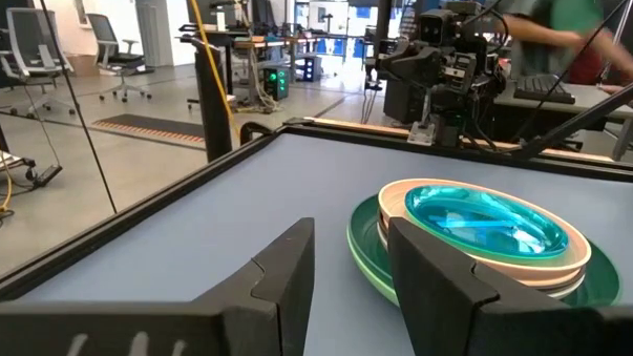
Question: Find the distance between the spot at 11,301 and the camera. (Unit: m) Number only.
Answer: 0.30

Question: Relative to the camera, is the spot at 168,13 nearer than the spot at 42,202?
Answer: No.

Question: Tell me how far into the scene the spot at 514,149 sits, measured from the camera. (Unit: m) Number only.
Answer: 0.71

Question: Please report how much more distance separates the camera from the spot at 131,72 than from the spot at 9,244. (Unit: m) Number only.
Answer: 3.57

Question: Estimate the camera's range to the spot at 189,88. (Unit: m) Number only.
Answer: 5.27

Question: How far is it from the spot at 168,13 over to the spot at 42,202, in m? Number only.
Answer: 4.24

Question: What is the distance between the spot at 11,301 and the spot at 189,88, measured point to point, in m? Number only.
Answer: 5.45

